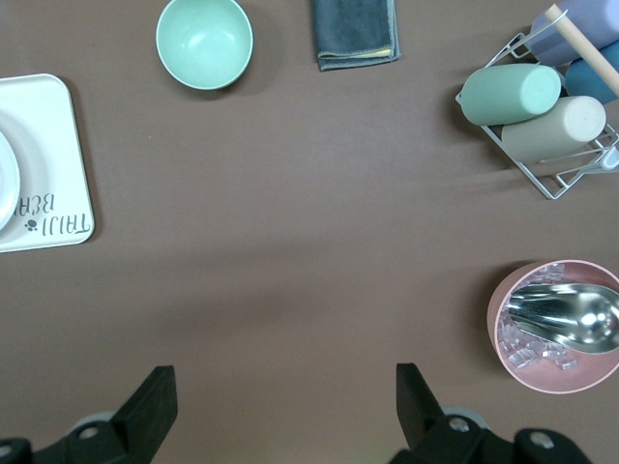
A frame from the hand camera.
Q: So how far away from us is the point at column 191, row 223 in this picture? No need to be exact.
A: I'd estimate 60 cm.
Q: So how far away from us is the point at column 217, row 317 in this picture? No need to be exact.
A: I'd estimate 62 cm.
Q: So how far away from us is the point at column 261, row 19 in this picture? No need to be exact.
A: I'd estimate 56 cm.
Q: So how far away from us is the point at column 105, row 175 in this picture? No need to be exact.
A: I'd estimate 60 cm.
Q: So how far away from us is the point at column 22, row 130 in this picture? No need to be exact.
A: I'd estimate 59 cm.
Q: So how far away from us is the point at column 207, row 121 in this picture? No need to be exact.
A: I'd estimate 58 cm.
